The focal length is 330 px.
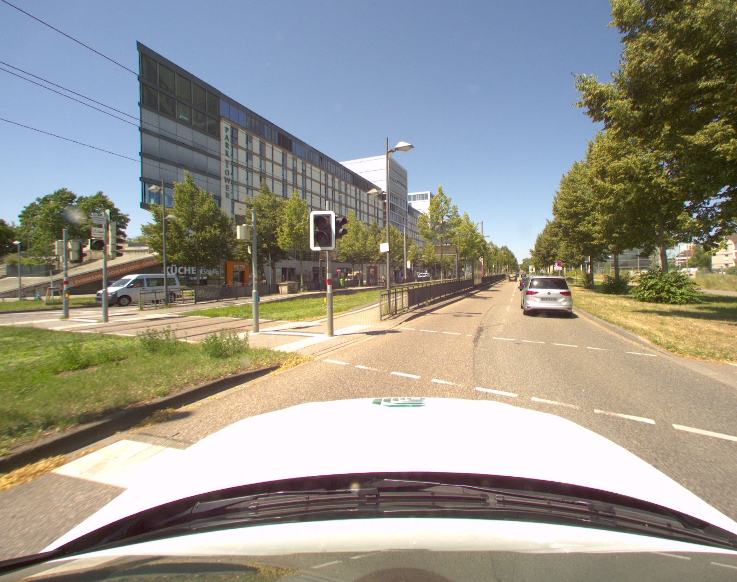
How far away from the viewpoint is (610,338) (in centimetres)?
806

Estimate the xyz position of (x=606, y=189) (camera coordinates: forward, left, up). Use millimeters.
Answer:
(16948, -13377, 5604)

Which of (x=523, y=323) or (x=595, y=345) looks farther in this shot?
(x=523, y=323)

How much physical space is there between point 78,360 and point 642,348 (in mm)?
11495

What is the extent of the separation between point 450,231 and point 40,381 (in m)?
20.2

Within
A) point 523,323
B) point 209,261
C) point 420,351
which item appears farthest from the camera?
point 209,261

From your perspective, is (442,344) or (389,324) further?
(389,324)

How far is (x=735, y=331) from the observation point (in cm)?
806

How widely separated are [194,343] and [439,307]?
1078cm

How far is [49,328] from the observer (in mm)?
11036

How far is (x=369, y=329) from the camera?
9666 mm

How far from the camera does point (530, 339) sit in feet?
26.2

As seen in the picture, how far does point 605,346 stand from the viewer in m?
7.01

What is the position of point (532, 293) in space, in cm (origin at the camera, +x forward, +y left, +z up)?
(1176, -618, -8)

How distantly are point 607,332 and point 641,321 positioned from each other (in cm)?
206

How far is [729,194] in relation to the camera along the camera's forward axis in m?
9.64

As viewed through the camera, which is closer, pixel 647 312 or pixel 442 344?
pixel 442 344

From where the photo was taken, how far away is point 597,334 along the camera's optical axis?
27.9 ft

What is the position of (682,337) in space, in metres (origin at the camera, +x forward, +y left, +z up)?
(7.29, -7.55, -1.10)

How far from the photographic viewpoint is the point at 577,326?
998 cm

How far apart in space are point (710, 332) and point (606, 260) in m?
23.9

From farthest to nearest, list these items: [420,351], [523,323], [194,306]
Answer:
[194,306], [523,323], [420,351]

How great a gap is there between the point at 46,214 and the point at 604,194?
82519 millimetres
